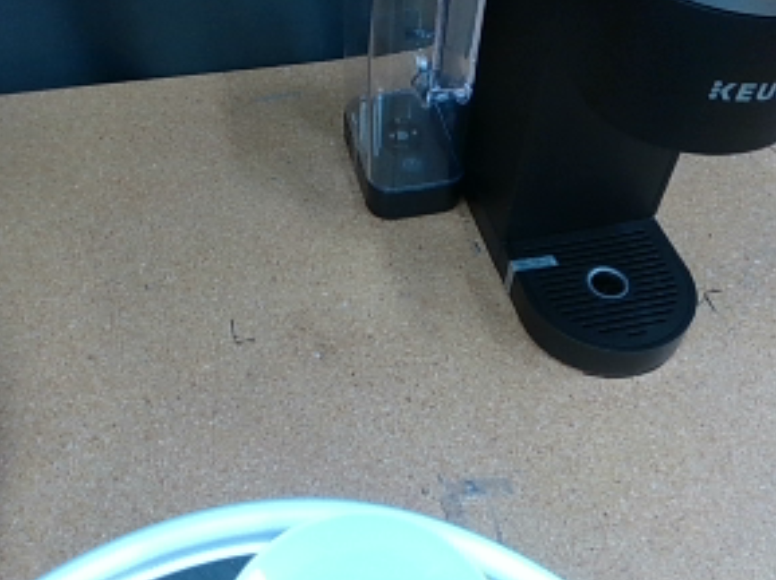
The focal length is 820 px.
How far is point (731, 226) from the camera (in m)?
0.648
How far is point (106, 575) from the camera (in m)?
0.277
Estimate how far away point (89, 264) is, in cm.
60.8
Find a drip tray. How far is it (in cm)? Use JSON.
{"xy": [602, 296], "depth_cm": 56.1}
